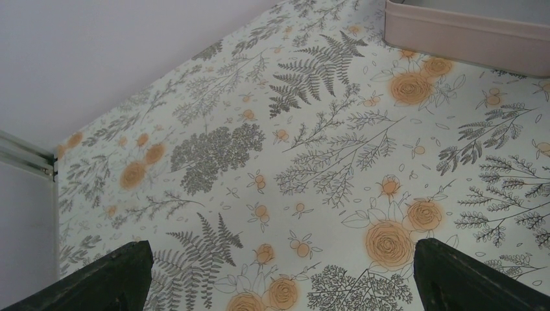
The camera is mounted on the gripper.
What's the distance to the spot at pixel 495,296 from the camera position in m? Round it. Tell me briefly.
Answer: I'd say 0.06 m.
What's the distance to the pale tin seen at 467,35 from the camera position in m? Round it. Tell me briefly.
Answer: I'd say 0.27 m.
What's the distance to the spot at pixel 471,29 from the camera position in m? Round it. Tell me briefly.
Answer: I'd say 0.27 m.
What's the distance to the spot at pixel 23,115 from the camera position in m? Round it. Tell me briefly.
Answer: I'd say 0.42 m.
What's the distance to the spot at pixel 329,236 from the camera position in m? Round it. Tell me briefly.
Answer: I'd say 0.27 m.
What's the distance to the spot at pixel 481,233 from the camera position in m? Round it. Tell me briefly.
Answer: I'd say 0.23 m.
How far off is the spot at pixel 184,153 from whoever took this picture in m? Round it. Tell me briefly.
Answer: Its depth is about 0.37 m.
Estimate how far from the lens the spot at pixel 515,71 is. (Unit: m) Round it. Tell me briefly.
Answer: Approximately 0.28 m.
